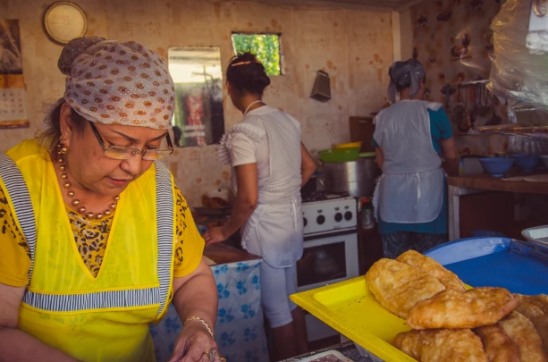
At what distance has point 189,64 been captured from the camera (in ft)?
14.9

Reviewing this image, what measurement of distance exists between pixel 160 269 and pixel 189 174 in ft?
10.4

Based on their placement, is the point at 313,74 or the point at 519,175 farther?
the point at 313,74

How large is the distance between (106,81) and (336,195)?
3.28m

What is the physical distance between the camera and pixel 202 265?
166 cm

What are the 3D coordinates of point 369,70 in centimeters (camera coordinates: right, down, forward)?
(107, -124, 542)

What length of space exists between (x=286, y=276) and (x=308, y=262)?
2.96 ft

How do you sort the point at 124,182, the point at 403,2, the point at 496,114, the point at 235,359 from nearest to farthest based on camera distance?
1. the point at 124,182
2. the point at 235,359
3. the point at 496,114
4. the point at 403,2

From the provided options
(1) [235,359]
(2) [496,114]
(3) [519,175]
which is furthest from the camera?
(2) [496,114]

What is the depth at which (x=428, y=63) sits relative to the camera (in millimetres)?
5193

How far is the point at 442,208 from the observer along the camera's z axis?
3724 mm

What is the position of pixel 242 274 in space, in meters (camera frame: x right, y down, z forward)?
(-0.17, 0.52, 2.67)

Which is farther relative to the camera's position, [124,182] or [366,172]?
[366,172]

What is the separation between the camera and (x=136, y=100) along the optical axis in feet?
4.21

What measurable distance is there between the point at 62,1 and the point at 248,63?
2.03m

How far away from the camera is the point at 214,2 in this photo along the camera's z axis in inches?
180

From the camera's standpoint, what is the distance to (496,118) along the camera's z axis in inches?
175

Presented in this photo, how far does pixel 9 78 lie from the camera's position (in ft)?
12.8

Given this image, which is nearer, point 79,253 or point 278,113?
point 79,253

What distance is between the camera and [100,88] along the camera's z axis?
1258mm

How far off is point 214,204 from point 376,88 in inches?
95.4

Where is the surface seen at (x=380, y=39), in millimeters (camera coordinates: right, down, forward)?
(1205, -1600, 5478)

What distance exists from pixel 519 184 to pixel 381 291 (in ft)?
7.36
